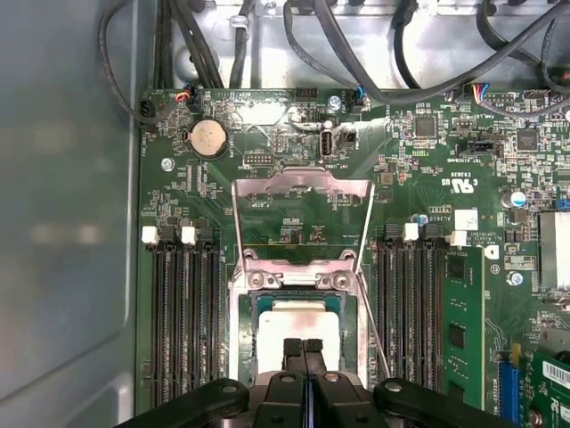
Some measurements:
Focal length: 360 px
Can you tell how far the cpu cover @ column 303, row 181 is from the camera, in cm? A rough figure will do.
20 cm
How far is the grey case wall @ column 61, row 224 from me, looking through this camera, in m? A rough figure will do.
0.14 m
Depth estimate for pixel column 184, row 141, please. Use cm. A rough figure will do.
19 cm
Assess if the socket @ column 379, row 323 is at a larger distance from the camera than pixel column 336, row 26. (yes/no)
yes
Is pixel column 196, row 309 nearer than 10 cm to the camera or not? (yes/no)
no
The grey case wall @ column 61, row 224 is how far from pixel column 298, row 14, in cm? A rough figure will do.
18 cm
